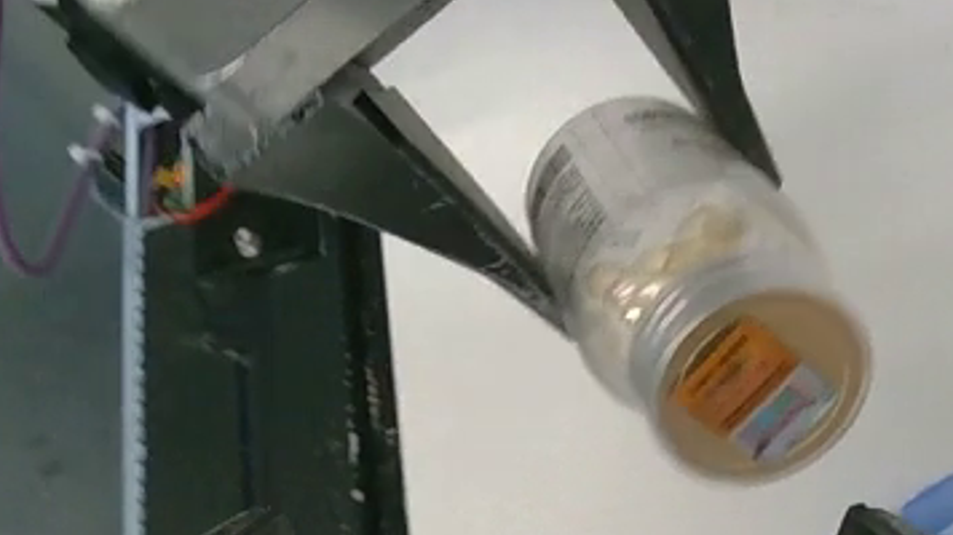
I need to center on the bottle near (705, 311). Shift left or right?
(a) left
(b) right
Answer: b
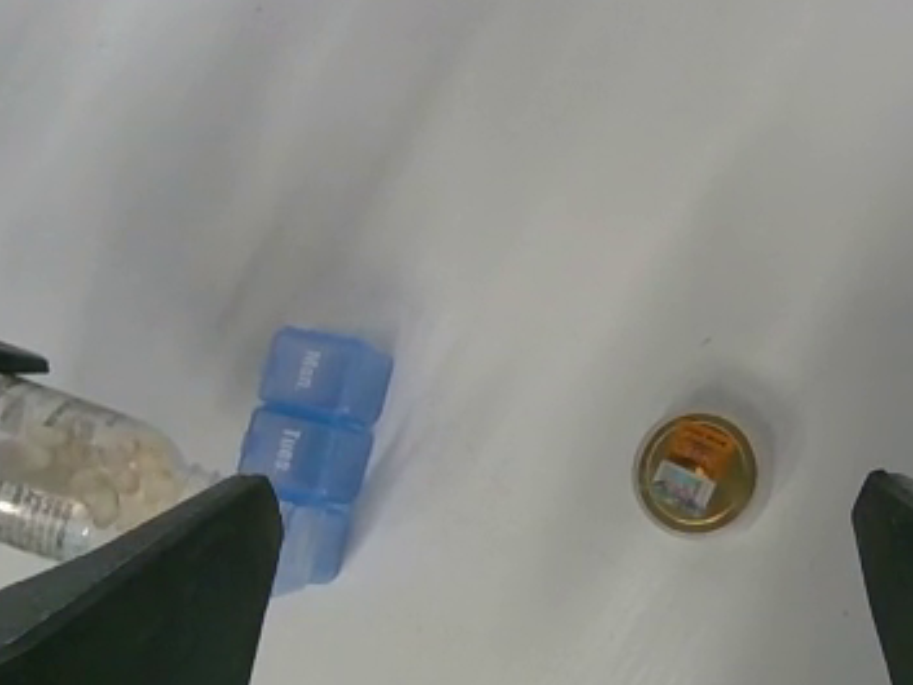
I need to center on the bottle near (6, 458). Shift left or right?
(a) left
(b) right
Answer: a
